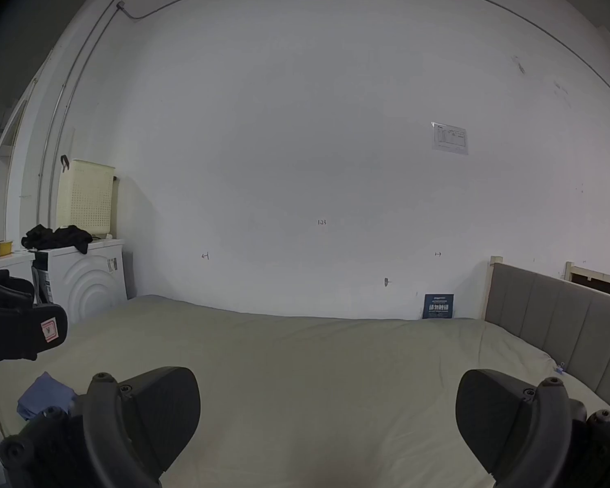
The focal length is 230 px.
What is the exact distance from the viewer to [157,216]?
126.0cm

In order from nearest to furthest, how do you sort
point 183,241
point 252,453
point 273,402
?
1. point 252,453
2. point 273,402
3. point 183,241

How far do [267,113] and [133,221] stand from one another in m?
1.095

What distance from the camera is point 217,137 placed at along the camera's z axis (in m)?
1.173

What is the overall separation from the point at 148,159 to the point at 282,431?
1.611m

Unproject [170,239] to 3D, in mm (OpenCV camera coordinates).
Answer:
(-811, -38, 1253)

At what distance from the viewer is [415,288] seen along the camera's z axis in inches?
42.39

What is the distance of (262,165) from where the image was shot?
1.147 metres

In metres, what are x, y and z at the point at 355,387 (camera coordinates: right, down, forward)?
(0.130, 0.390, 0.537)

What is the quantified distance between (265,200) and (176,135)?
757mm

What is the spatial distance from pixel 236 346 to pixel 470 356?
84.4 cm

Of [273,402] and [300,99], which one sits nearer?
[273,402]

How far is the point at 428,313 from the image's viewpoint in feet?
3.507

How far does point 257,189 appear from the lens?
3.800 ft

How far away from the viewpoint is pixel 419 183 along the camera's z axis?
1.045 metres

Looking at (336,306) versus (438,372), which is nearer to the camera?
(438,372)

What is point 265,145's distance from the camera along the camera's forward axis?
1.139 metres

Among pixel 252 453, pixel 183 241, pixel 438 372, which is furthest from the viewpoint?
pixel 183 241

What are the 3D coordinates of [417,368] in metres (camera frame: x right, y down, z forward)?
(0.350, 0.392, 0.601)

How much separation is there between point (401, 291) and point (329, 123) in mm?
939

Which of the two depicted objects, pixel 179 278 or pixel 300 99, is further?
pixel 179 278

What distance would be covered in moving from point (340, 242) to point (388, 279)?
31.1 cm

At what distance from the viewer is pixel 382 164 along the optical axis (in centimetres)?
106.6
